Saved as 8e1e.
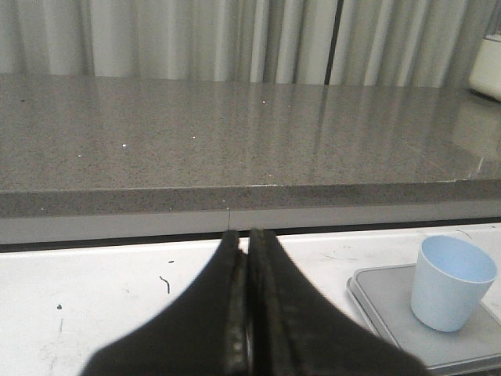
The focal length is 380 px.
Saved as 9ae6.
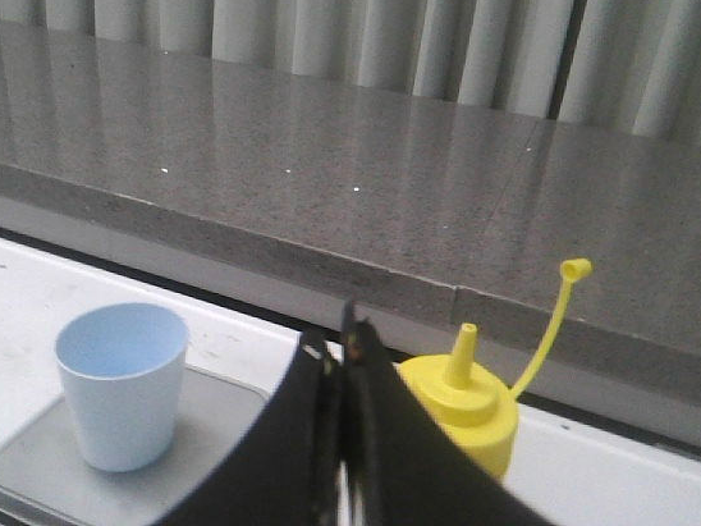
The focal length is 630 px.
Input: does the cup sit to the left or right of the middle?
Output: left
